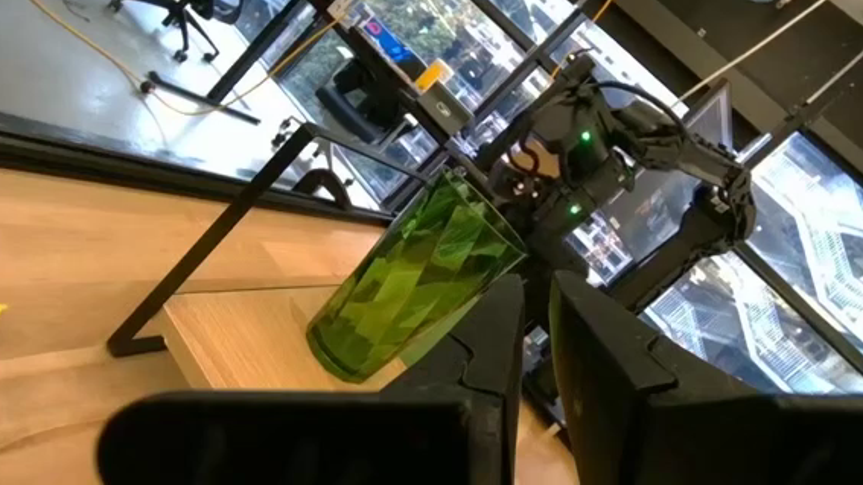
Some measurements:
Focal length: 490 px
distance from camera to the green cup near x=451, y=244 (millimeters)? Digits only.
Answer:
336
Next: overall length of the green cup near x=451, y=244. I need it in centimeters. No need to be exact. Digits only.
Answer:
17
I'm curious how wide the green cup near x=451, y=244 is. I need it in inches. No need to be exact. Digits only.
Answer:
3
